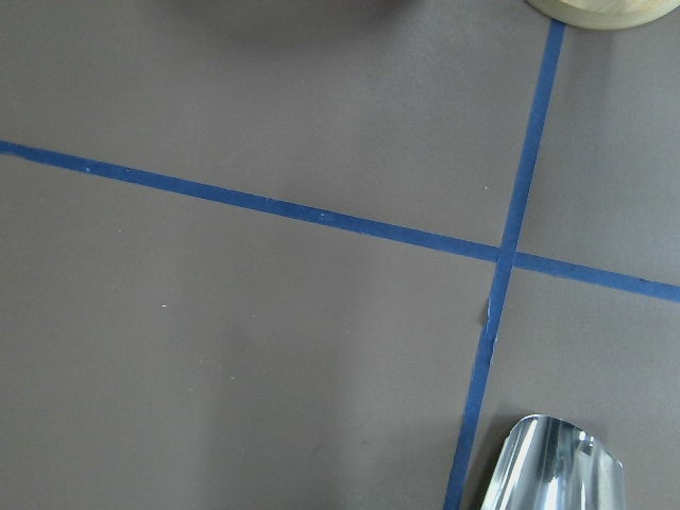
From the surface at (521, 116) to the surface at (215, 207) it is 21.1cm.
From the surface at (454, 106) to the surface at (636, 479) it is 26.7cm.
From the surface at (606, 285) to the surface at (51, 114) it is 38.8cm.
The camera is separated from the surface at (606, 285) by 31.5cm.
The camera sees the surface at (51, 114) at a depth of 33.7cm.
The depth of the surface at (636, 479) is 31.2cm.
